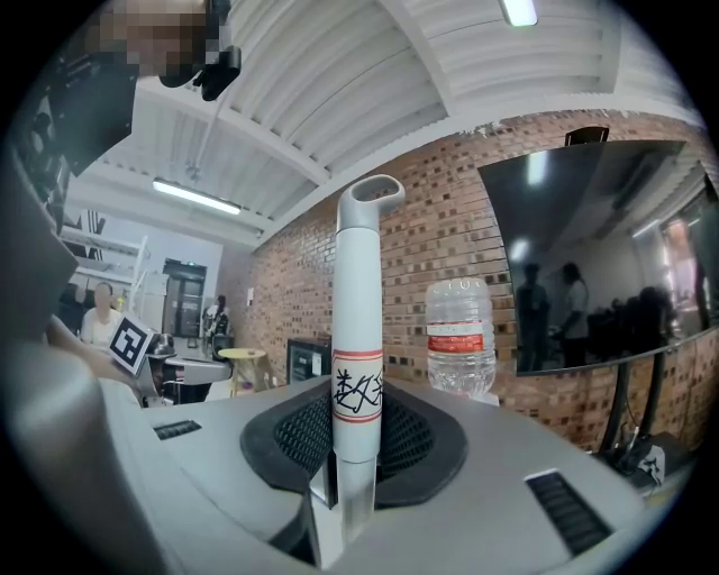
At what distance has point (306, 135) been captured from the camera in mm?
1376

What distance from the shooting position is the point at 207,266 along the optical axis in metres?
4.57

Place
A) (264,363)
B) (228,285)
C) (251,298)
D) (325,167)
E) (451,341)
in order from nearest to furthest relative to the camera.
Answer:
(451,341)
(325,167)
(264,363)
(251,298)
(228,285)

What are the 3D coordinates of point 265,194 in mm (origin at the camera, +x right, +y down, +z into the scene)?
(-1448, -1437, 2203)

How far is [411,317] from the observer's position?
39.18 inches

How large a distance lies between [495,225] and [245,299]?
3.75m

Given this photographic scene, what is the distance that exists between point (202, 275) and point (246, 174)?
15.773 ft

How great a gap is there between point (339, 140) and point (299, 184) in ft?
2.91

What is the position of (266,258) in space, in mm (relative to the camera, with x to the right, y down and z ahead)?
(-1520, -491, 2529)

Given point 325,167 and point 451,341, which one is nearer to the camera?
point 451,341

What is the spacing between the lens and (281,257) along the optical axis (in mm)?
2179

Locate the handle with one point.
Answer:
(361, 326)

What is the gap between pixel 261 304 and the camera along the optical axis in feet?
7.86

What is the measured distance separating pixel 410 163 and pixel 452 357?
1398 mm

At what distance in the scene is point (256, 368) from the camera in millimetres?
2176

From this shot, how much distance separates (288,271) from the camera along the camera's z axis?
199.9cm

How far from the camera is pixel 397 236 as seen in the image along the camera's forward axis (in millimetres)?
1142
